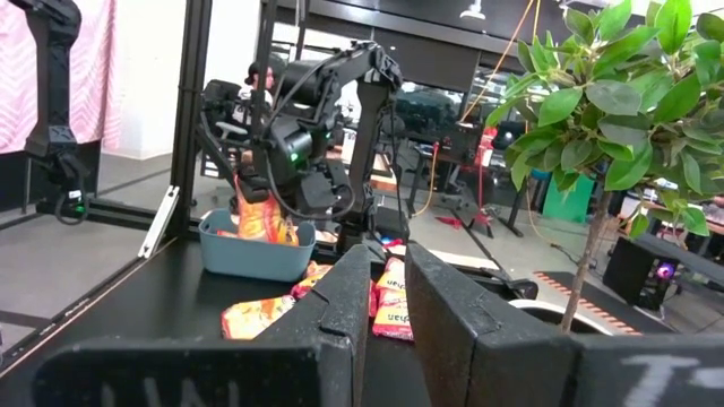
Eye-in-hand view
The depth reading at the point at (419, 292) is 9 cm.
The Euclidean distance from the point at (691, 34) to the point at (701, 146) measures 8 cm.
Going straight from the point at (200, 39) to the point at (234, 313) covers 50 cm.
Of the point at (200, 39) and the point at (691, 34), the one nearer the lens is the point at (691, 34).
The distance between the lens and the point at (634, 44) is 27 cm.
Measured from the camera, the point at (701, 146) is 29 cm away.
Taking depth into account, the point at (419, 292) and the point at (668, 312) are 421 cm apart.
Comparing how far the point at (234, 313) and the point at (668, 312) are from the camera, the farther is the point at (668, 312).
